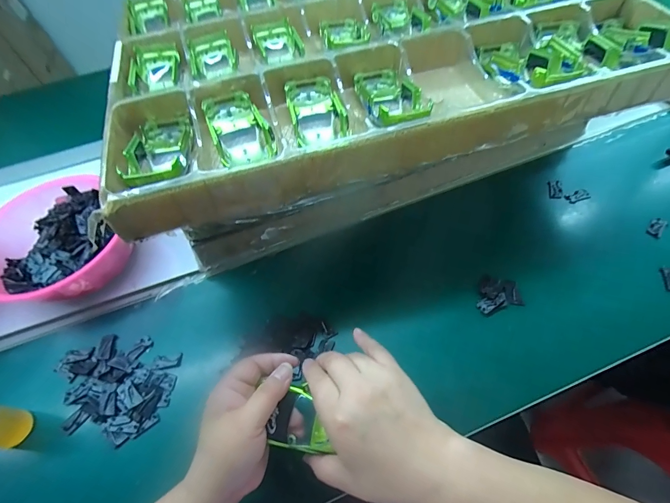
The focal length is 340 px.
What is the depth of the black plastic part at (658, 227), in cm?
47.1
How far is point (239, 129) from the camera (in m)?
0.356
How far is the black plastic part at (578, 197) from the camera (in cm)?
51.4
